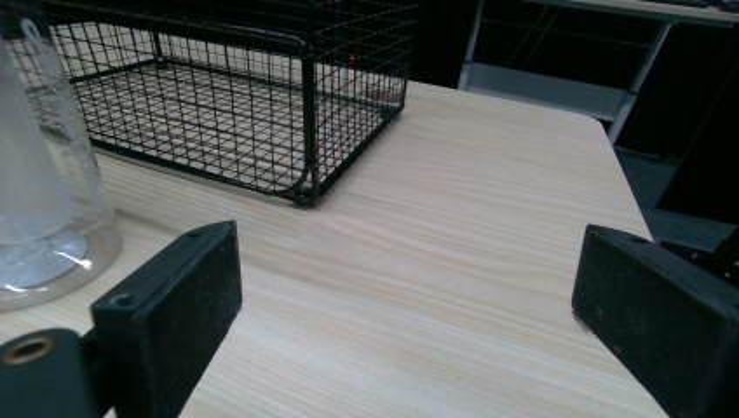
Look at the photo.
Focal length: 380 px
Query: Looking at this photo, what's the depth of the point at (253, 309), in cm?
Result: approximately 18.4cm
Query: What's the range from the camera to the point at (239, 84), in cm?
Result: approximately 43.7cm
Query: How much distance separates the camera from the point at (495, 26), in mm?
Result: approximately 1805mm
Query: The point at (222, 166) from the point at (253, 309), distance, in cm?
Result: approximately 14.1cm
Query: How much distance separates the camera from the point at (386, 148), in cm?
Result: approximately 34.0cm
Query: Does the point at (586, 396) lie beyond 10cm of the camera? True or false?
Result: true
